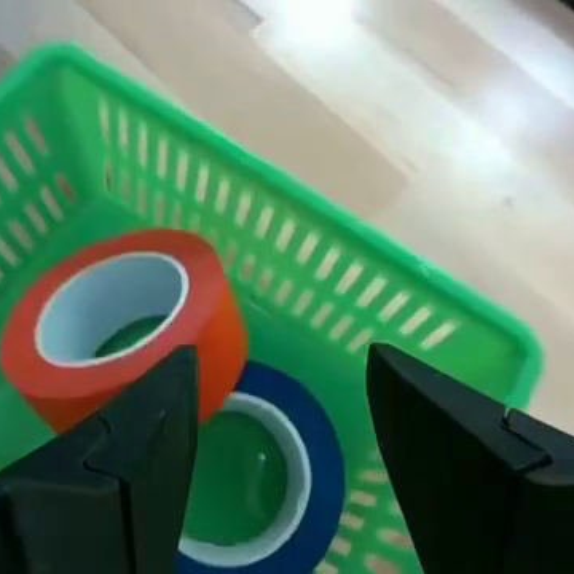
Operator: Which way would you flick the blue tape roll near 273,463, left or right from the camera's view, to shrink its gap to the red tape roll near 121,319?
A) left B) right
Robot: A) left
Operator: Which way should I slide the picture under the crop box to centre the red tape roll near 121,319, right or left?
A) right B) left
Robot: A) right
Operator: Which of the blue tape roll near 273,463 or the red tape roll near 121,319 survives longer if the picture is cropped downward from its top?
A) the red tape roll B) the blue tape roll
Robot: B) the blue tape roll
